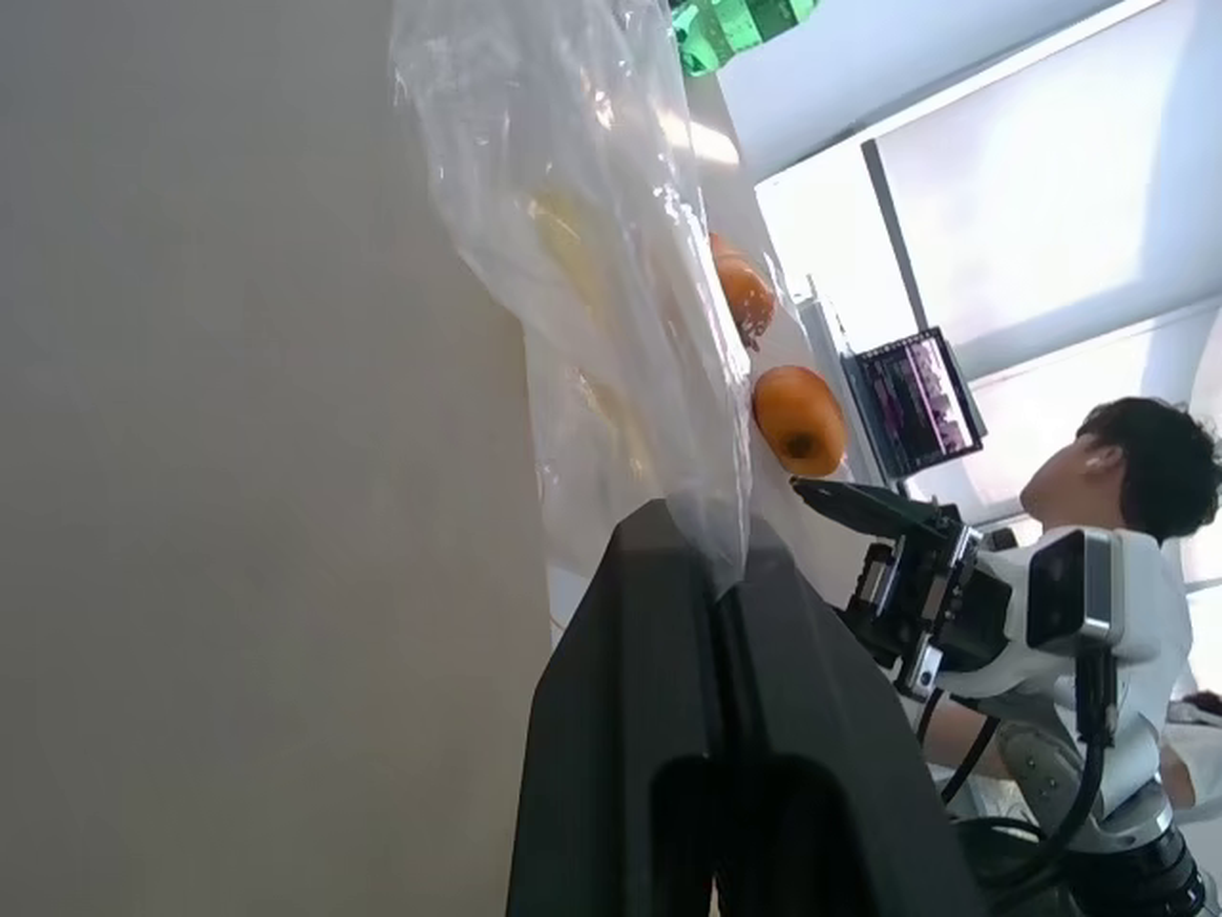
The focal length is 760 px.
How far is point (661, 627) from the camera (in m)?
0.07
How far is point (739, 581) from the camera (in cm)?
7.4
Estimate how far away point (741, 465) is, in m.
0.08
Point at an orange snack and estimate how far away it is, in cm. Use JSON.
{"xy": [799, 415], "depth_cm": 48.3}
